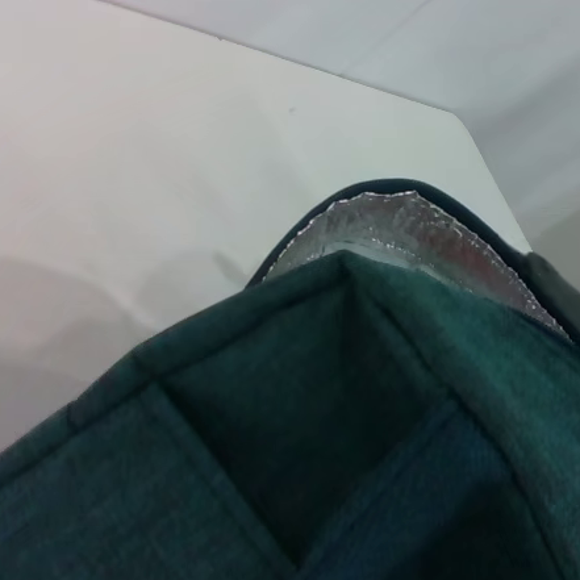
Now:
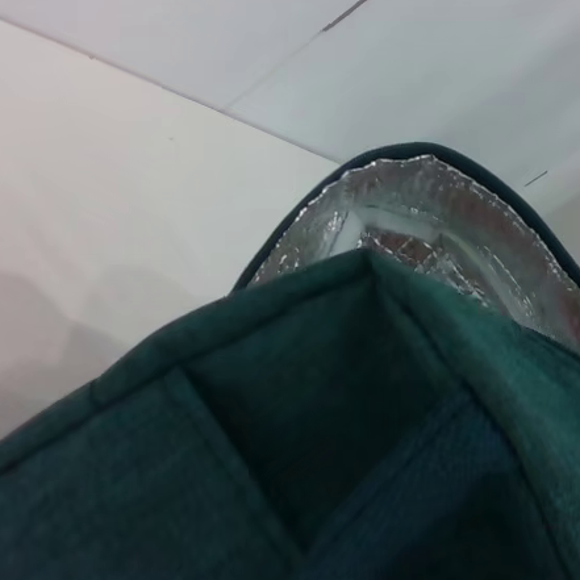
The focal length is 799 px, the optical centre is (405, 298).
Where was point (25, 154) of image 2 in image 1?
[164, 141]
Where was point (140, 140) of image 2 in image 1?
[262, 115]
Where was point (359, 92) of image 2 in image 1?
[471, 49]
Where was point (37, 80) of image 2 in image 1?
[174, 70]
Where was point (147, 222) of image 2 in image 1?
[267, 194]
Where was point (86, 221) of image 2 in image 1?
[214, 198]
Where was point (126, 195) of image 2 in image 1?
[249, 170]
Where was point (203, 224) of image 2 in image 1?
[317, 190]
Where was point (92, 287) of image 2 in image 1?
[219, 257]
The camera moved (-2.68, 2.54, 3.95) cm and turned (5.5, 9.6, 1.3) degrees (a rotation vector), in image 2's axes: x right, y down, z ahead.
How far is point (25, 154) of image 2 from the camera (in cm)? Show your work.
In image 1: (164, 141)
Lens distortion: small
Without the rotation = (164, 141) rotated by (-5.5, -9.6, -1.3) degrees = (10, 219)
Parallax in y = 219 - 154 = 65 px
Pixels from centre = 219 - 298 = -79 px
Depth = (focal length · move down - pixels from centre · move ahead) / parallax = (799 · 2.54 - (-79) · 3.95) / 65 = (2029.46 - (-312.05)) / 65 = 2341.51 / 65 = 36.0 cm
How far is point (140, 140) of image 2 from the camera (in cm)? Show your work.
In image 1: (262, 115)
Lens distortion: small
Without the rotation = (262, 115) rotated by (-5.5, -9.6, -1.3) degrees = (118, 193)
Parallax in y = 193 - 140 = 53 px
Pixels from centre = 193 - 298 = -105 px
Depth = (focal length · move down - pixels from centre · move ahead) / parallax = (799 · 2.54 - (-105) · 3.95) / 53 = (2029.46 - (-414.75)) / 53 = 2444.21 / 53 = 46.1 cm
